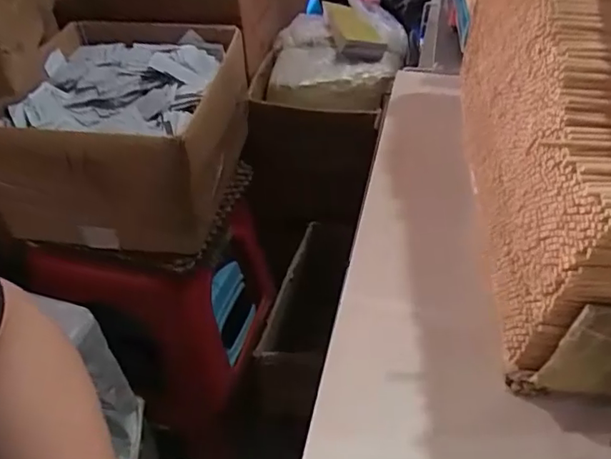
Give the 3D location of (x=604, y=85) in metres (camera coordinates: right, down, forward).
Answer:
(0.213, -0.102, 0.402)

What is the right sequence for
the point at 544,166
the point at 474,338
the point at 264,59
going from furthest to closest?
1. the point at 264,59
2. the point at 474,338
3. the point at 544,166

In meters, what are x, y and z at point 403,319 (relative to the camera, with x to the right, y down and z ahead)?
(0.093, 0.085, 0.534)

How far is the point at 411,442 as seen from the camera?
0.445m

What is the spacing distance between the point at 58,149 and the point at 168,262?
20.7 centimetres

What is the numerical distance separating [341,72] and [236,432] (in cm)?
64.7

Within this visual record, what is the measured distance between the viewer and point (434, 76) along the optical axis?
2.730 feet

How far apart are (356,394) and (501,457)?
0.398ft

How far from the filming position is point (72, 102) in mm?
848

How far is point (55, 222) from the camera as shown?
0.773m

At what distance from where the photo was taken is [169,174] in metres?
0.658

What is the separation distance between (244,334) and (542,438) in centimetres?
78.6

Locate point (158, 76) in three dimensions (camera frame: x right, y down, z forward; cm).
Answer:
(-22.2, -23.1, 85.8)

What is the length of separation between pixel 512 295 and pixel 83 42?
2.693ft

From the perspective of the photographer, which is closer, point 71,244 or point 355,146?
point 71,244

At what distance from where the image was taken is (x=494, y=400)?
0.462 meters

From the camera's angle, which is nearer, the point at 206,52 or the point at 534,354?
the point at 534,354

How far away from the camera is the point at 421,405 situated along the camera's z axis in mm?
463

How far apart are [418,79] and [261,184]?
43.2 cm

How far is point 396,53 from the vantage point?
104.9cm

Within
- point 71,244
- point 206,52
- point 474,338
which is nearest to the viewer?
point 474,338

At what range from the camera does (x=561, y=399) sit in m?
0.461

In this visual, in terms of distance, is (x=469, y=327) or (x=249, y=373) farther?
(x=249, y=373)
